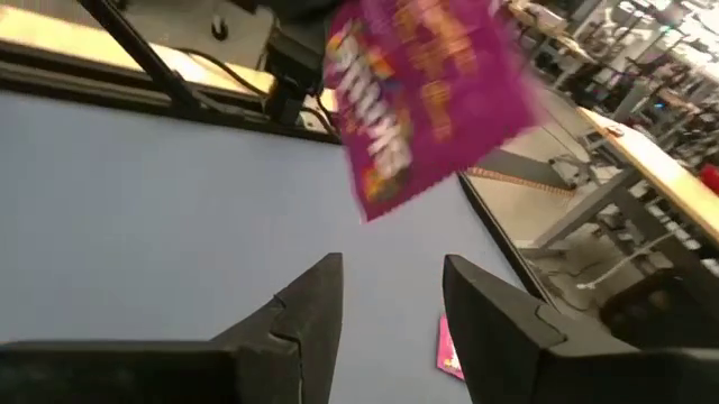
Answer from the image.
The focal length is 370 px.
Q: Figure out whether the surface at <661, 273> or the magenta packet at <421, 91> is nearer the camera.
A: the magenta packet at <421, 91>
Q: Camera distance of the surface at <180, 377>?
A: 3.5 cm
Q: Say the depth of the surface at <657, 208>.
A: 232.1 cm
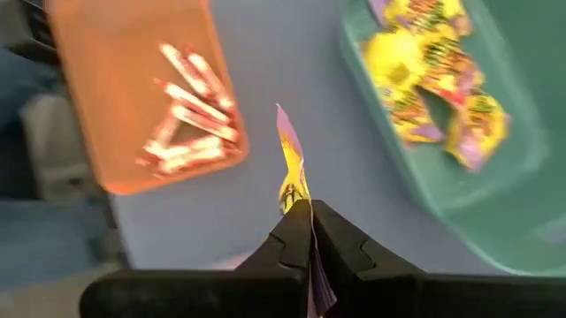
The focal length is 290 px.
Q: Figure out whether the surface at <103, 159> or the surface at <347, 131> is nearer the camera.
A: the surface at <103, 159>
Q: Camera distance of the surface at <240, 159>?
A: 29.8 cm
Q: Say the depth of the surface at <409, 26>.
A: 27.6 cm
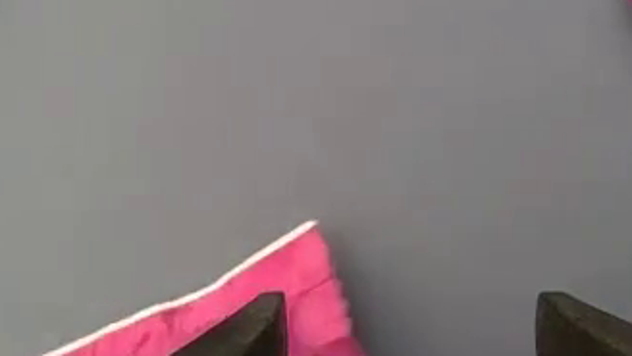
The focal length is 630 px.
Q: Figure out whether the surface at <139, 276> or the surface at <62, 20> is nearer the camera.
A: the surface at <139, 276>
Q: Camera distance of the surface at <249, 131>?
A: 15.3 cm
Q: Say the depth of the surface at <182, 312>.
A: 14.0 cm
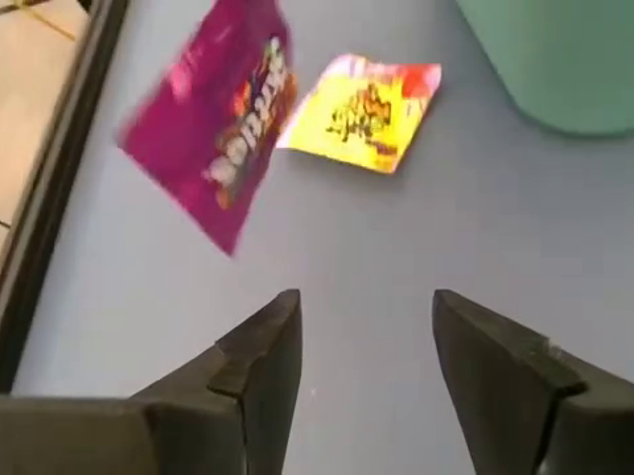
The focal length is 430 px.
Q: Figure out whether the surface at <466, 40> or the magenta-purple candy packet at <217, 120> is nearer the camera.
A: the magenta-purple candy packet at <217, 120>
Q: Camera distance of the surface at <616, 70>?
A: 22.4 cm
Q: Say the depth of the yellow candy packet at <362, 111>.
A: 25.6 cm
